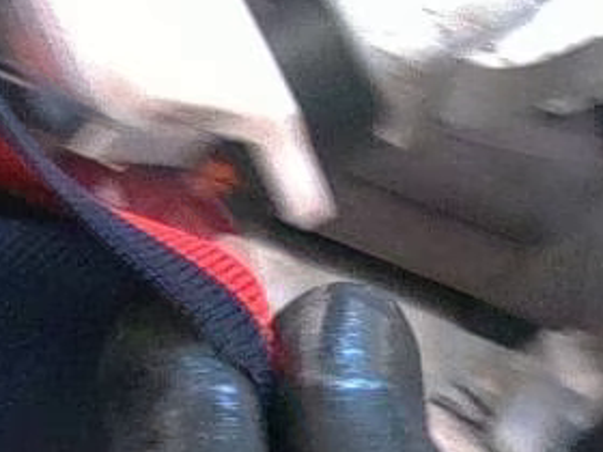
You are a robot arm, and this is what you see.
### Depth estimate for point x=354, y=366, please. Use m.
0.074

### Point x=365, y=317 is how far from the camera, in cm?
8.4

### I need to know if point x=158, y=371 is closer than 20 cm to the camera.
Yes

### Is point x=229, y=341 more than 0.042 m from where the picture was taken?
Yes

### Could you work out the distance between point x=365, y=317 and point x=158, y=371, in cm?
2.2

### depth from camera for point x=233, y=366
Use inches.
3.0

